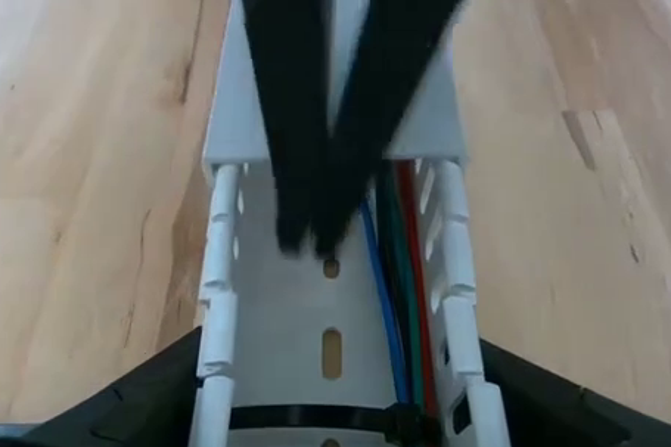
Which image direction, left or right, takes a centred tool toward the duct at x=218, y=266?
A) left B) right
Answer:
A)
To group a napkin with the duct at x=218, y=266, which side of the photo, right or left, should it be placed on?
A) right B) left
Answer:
B)
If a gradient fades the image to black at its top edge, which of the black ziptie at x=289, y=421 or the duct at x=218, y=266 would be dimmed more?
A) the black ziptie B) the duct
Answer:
B)
